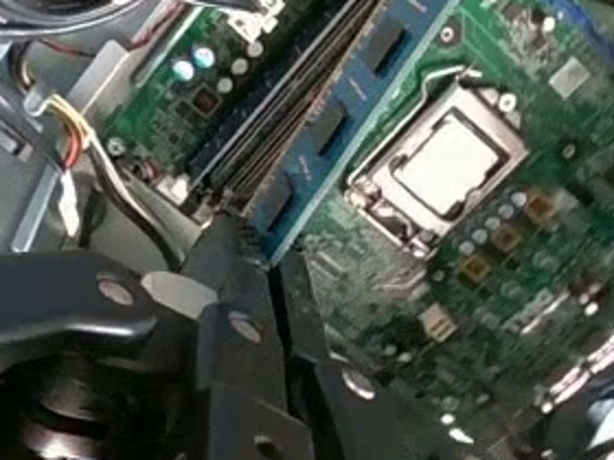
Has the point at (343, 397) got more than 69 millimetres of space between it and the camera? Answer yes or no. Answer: Yes
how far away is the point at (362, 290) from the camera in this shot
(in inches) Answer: Approximately 15.8 inches.
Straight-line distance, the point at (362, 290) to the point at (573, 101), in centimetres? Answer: Approximately 11.6 centimetres.
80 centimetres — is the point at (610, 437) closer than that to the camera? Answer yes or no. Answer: Yes
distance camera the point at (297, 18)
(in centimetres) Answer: Roughly 34.2 centimetres from the viewpoint.
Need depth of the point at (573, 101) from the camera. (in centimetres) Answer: Depth: 37.9 centimetres.
